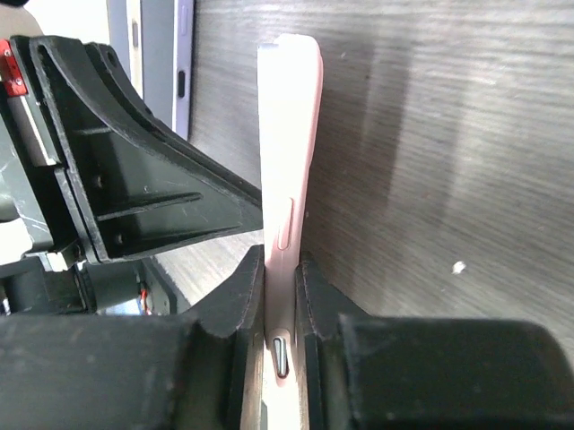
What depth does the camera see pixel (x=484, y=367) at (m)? around 0.031 m
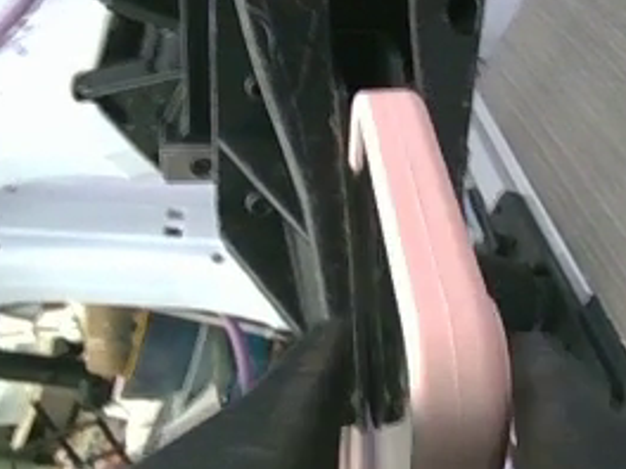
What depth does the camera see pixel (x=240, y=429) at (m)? around 0.098 m
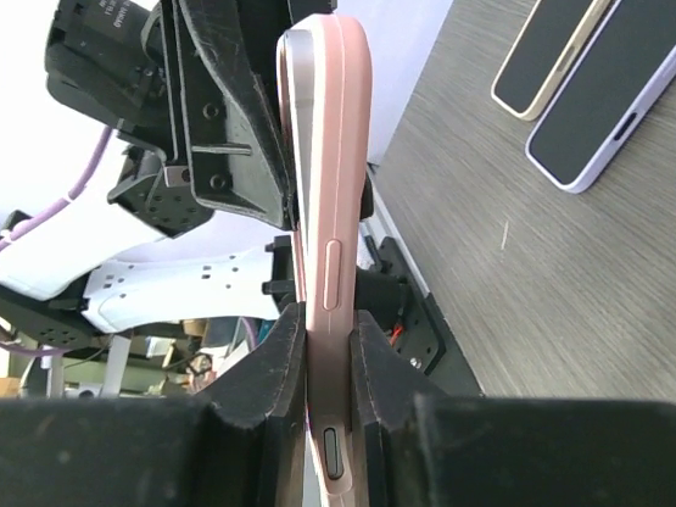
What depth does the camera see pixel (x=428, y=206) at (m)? around 0.528 m
